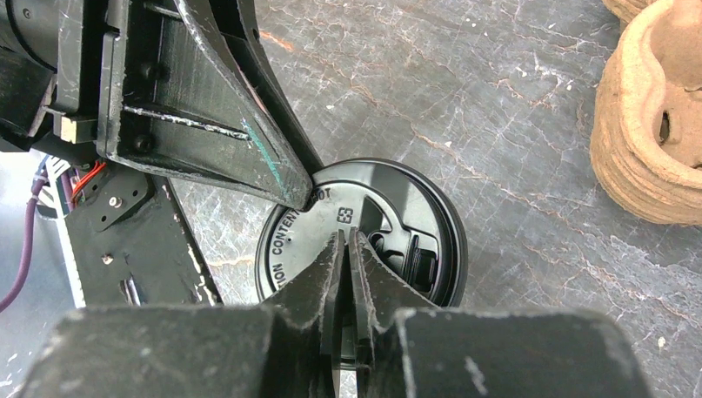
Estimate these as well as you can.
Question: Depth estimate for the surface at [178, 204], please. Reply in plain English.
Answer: The camera sees the surface at [178, 204] at a depth of 0.345 meters.

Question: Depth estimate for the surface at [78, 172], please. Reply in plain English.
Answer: The camera sees the surface at [78, 172] at a depth of 0.391 meters.

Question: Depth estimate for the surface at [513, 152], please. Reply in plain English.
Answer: The camera sees the surface at [513, 152] at a depth of 0.258 meters.

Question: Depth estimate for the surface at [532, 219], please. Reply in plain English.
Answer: The camera sees the surface at [532, 219] at a depth of 0.242 meters.

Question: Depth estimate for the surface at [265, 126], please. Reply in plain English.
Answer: The camera sees the surface at [265, 126] at a depth of 0.148 meters.

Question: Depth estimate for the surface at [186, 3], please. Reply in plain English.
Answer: The camera sees the surface at [186, 3] at a depth of 0.131 meters.

